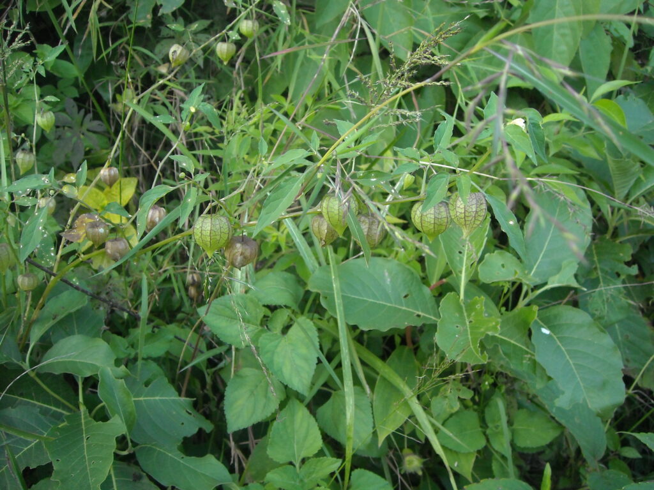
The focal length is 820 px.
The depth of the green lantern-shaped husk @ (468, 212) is 48 cm.
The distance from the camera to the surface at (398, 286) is 68 cm.
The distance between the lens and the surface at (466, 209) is 48 cm.
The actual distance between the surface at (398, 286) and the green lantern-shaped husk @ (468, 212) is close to 21 cm.
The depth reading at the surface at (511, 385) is 72 cm.
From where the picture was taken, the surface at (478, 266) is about 68 cm away.
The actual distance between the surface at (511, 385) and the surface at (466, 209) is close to 28 cm.
